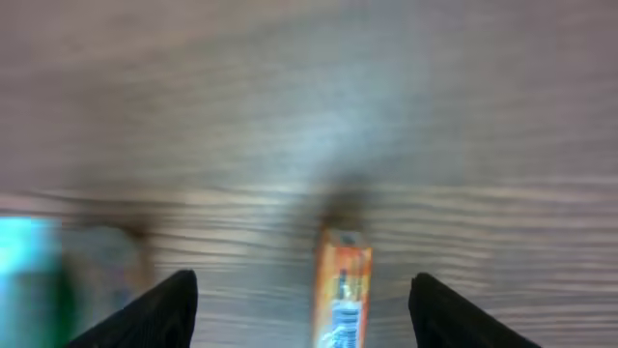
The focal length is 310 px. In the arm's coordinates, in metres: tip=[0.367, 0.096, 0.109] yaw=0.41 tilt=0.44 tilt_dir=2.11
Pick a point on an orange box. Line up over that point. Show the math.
Orange box: pixel (344, 250)
Spot straight below the gripper: (317, 226)
Gap right in the image: about 0.014 m
Gap up in the image: about -0.002 m
Image right, in the arm's axes = (cos(yaw), sin(yaw)) = (cos(0.41), sin(0.41)) = (0.917, 0.399)
Image up, in the arm's axes = (-sin(yaw), cos(yaw)) = (-0.399, 0.917)
Move = gap right * image right + gap up * image up = 0.014 * (0.917, 0.399) + (-0.002) * (-0.399, 0.917) = (0.014, 0.004) m
Target = tip + move = (0.367, 0.096) + (0.014, 0.004) = (0.381, 0.100) m
Length of the move = sqrt(0.014^2 + 0.004^2) = 0.015 m
Lined up already (within 0.02 m)? 0.015 < 0.02, so yes
